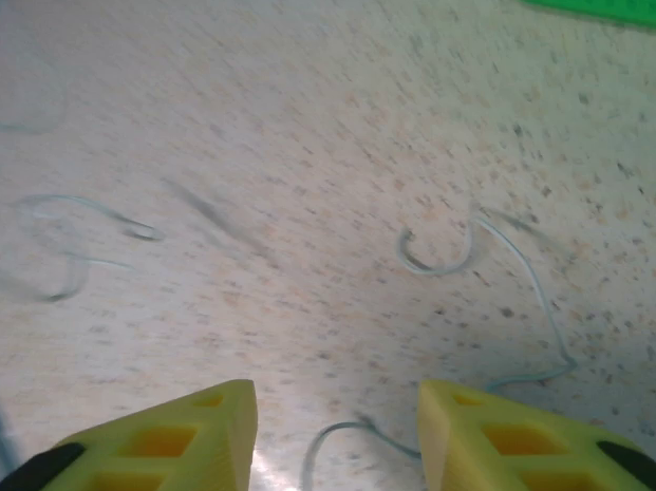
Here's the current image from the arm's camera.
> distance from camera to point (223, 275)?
19.5 centimetres
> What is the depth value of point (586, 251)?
14.1 centimetres
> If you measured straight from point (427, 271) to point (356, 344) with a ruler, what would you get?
3.9 centimetres
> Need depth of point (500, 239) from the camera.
15.3 centimetres
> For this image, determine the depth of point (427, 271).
15.9 centimetres
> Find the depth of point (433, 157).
17.5 centimetres
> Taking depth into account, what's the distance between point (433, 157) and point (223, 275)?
10.9 centimetres
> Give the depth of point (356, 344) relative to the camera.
16.0 centimetres
